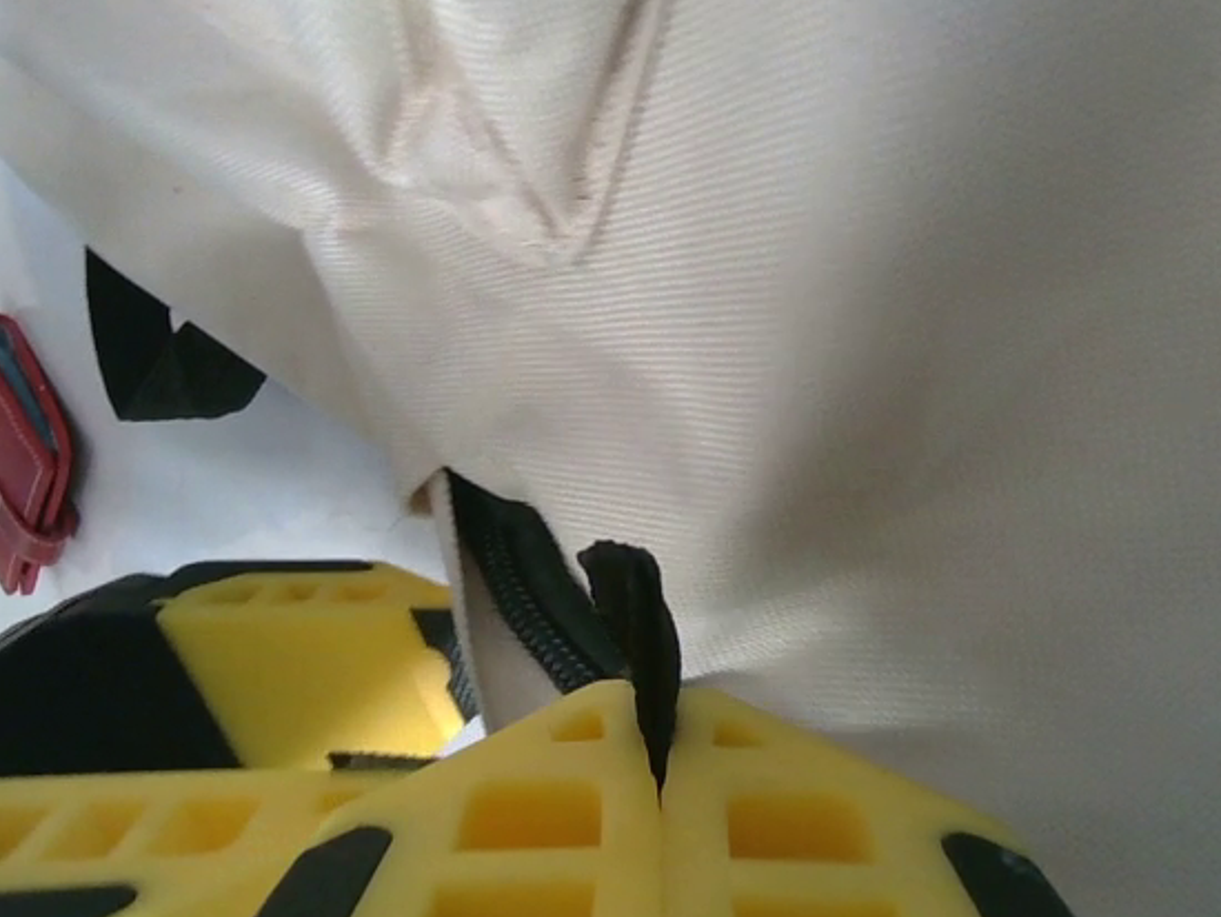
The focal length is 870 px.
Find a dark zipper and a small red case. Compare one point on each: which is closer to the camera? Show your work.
Dark zipper: pixel (547, 609), depth ≈ 16.8 cm
Small red case: pixel (7, 454), depth ≈ 33.3 cm
Comparison: 16.8 < 33.3
Answer: dark zipper
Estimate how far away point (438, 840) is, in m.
0.062
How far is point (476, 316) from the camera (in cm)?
18.1
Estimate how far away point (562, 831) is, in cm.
7.3
